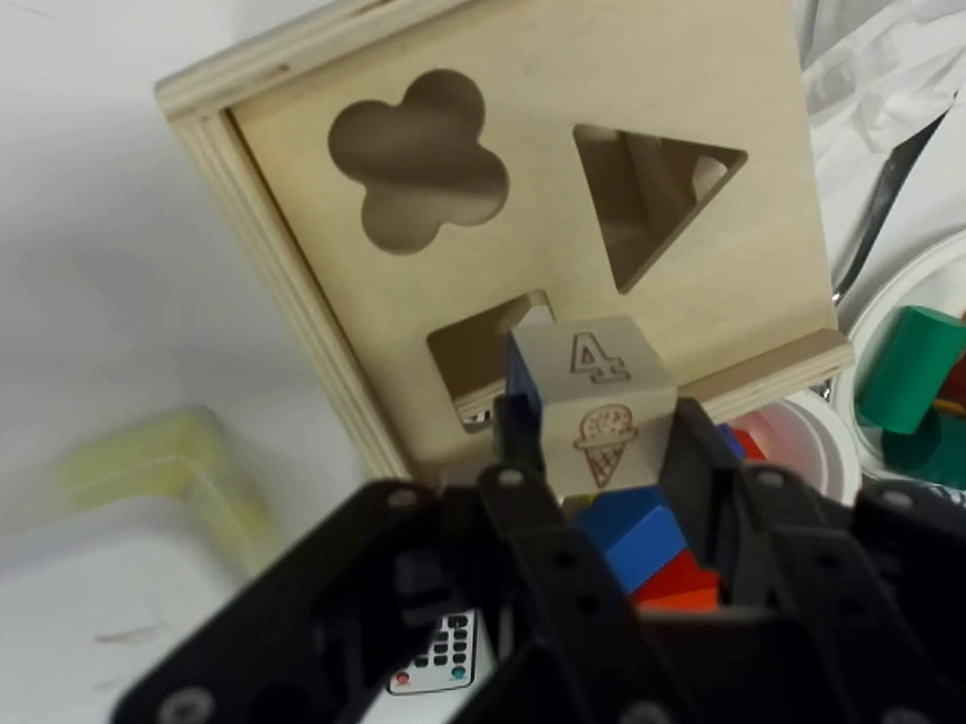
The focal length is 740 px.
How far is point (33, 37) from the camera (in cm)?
27.3
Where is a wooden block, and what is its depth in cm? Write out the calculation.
Position in the image: (587, 370)
Opposite edges: (583, 322), (605, 489)
Apparent size = √((605 − 583)² + (489 − 322)²) = 168 px
True size ≈ 3.9 cm
Depth = focal length × true size ÷ apparent size = 740 × 3.9 ÷ 168 = 17.2 cm
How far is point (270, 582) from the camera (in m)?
0.099
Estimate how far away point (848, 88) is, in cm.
28.0
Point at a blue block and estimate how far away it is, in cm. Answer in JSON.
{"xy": [627, 521], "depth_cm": 32.1}
